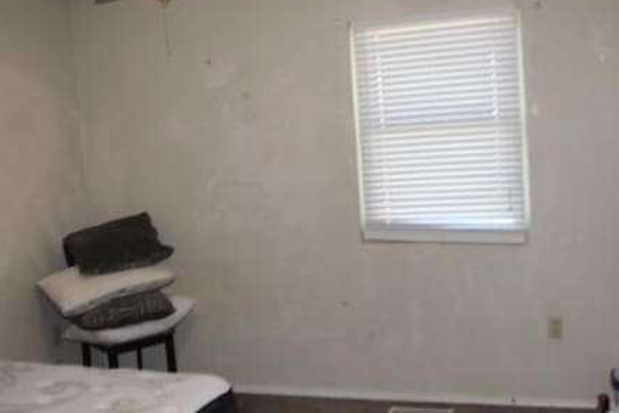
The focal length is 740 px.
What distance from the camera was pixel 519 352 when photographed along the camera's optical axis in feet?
12.8

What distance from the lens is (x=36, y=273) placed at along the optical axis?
431cm

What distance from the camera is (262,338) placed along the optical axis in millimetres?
4422

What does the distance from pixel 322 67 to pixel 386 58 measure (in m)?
0.36

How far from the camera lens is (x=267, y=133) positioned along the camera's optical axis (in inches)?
169

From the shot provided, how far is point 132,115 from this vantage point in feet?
15.1

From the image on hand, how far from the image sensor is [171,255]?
4491 mm

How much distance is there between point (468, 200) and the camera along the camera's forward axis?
394cm

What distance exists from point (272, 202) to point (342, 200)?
0.43 meters

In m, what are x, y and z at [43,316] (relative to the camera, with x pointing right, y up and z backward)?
(-1.54, -0.64, -4.35)

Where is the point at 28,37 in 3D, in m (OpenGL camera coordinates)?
(-1.60, 0.96, -4.37)

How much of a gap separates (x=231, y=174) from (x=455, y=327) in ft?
5.16

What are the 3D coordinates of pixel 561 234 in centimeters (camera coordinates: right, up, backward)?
(131, -14, -378)

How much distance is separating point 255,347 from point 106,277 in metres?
0.99

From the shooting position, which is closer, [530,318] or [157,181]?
[530,318]

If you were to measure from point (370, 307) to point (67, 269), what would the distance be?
174 cm

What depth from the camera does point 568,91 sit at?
371 cm

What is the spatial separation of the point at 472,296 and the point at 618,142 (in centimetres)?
109

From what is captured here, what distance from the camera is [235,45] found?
4.31 metres
